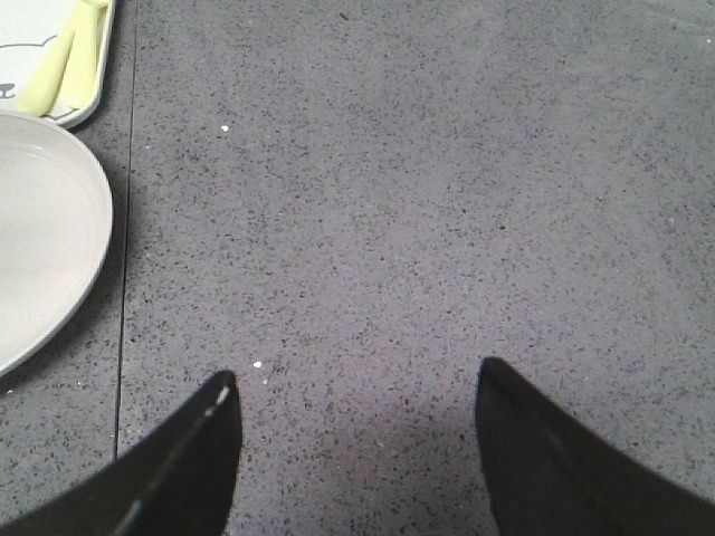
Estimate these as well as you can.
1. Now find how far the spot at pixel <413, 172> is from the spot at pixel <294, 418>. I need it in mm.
~182 mm
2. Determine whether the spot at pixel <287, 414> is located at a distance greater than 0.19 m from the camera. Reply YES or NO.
YES
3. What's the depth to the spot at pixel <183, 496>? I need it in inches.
~3.1 in
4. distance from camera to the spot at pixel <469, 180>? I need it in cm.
~37.5 cm
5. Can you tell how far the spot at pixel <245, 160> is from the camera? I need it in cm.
~37.6 cm
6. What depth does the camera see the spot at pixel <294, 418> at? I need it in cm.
~28.8 cm
